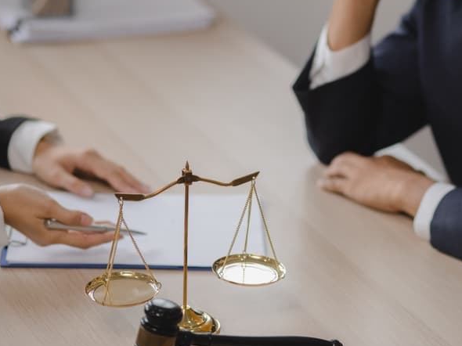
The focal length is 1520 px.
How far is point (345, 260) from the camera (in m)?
1.557
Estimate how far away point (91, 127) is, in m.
1.842
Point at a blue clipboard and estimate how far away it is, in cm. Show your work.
Location: (88, 266)
Edge pixels: (0, 261), (211, 269)
Size in pixels = √((211 - 0)² + (269 - 261)²) = 211 px
Physical size ≈ 20.9 cm
Distance from the camera = focal length × physical size / size in pixels = 1520 × 20.9 / 211 = 150.6 cm
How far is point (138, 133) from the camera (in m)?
1.832
